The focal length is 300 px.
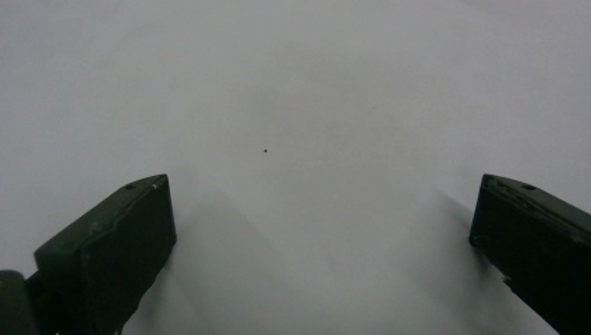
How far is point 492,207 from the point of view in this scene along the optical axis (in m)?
0.077

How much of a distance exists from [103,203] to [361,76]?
102mm

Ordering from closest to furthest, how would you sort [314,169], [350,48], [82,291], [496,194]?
[82,291]
[496,194]
[314,169]
[350,48]

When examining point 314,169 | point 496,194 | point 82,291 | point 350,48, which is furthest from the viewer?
point 350,48

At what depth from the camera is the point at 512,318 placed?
0.262 feet

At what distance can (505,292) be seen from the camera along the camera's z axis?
8.2cm

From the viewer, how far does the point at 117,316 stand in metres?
0.063

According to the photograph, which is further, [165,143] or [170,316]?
[165,143]

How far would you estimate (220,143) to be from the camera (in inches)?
4.39

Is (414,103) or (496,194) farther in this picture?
(414,103)

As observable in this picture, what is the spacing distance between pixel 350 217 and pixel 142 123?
0.085 m

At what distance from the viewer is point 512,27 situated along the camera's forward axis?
0.136m

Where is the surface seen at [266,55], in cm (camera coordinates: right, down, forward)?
(-1.2, -4.8, 13.0)

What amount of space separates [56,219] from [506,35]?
0.193 meters

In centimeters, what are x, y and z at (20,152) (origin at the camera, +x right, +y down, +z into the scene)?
(-10.1, -0.6, 11.0)

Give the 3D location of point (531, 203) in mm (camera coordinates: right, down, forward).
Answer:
(54, 8, 68)

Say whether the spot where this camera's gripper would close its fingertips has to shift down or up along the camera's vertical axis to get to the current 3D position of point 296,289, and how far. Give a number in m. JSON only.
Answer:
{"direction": "down", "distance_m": 0.028}

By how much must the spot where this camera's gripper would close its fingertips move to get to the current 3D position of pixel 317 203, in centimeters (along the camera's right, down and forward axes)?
(-0.1, 0.4, -1.0)

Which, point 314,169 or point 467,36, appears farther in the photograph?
point 467,36

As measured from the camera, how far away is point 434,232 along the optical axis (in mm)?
98

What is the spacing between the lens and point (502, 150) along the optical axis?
0.110 m

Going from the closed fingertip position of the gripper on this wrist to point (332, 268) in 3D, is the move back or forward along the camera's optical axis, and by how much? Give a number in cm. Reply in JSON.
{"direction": "back", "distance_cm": 1.9}

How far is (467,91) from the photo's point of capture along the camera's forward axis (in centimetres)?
12.1

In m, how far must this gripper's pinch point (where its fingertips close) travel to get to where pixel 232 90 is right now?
0.053

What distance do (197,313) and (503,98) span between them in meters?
0.136

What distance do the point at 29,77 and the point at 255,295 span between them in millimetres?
129
